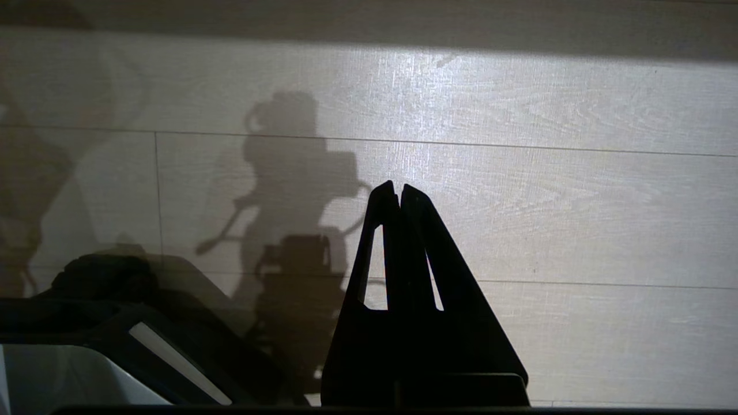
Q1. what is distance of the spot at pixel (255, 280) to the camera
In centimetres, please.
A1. 53.6 centimetres

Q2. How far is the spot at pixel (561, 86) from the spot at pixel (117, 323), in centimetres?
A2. 56.6 centimetres

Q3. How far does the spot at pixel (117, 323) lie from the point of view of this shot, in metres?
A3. 0.320 metres

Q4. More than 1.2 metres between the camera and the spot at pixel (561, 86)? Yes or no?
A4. No

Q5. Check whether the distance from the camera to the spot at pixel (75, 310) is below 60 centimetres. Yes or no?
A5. Yes

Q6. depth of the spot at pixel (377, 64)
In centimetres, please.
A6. 48.1 centimetres

